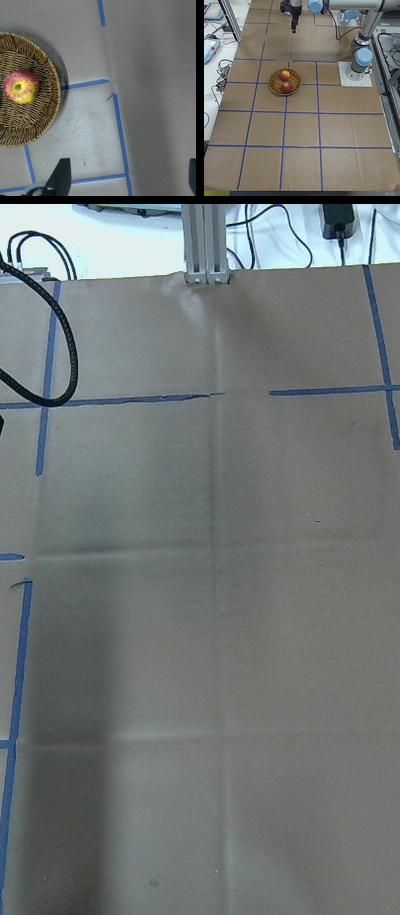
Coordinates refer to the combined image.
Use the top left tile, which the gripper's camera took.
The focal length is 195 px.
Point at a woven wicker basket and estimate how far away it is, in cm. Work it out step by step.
Pixel: (38, 133)
Edge pixels: (18, 34), (18, 146)
Size in the image = 146 - 34 = 112 px
Physical size ≈ 24.3 cm
Distance from the camera = focal length * physical size / size in the image = 195 * 24.3 / 112 = 42.3 cm
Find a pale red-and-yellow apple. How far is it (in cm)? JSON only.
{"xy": [21, 87], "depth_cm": 39.2}
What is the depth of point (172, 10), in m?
0.418
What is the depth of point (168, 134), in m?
0.468
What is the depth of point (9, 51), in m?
0.438
